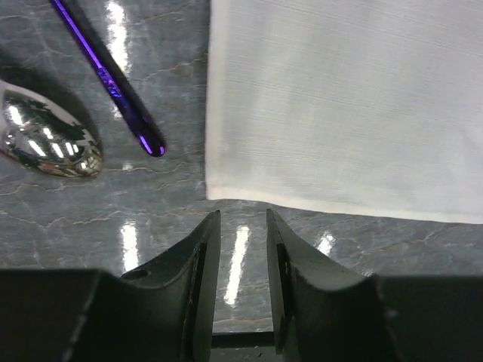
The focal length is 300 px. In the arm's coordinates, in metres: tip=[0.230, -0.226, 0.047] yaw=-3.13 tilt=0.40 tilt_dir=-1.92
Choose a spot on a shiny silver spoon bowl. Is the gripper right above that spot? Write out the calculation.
Shiny silver spoon bowl: pixel (49, 144)
Where the gripper would land: (233, 183)
Offset right in the image ≈ -0.093 m
Offset up in the image ≈ 0.036 m
Image right, in the arm's axes = (cos(yaw), sin(yaw)) = (cos(-3.13), sin(-3.13)) = (-1.000, -0.012)
Image up, in the arm's axes = (-sin(yaw), cos(yaw)) = (0.012, -1.000)
Move = offset right × image right + offset up × image up = -0.093 × (-1.000, -0.012) + 0.036 × (0.012, -1.000) = (0.093, -0.035) m
Goal = tip + move = (0.230, -0.226) + (0.093, -0.035) = (0.323, -0.261) m
Distance to move = √(0.093² + (-0.035)²) = 0.099 m
Lined up (within 0.02 m)? 0.099 ≥ 0.02, so no
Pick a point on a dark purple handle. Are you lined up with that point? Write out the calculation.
Dark purple handle: pixel (114, 84)
Where the gripper would land: (233, 183)
Offset right in the image ≈ -0.056 m
Offset up in the image ≈ 0.063 m
Image right, in the arm's axes = (cos(yaw), sin(yaw)) = (cos(-3.13), sin(-3.13)) = (-1.000, -0.012)
Image up, in the arm's axes = (-sin(yaw), cos(yaw)) = (0.012, -1.000)
Move = offset right × image right + offset up × image up = -0.056 × (-1.000, -0.012) + 0.063 × (0.012, -1.000) = (0.057, -0.062) m
Goal = tip + move = (0.230, -0.226) + (0.057, -0.062) = (0.287, -0.288) m
Distance to move = √(0.057² + (-0.062)²) = 0.084 m
Lined up (within 0.02 m)? 0.084 ≥ 0.02, so no
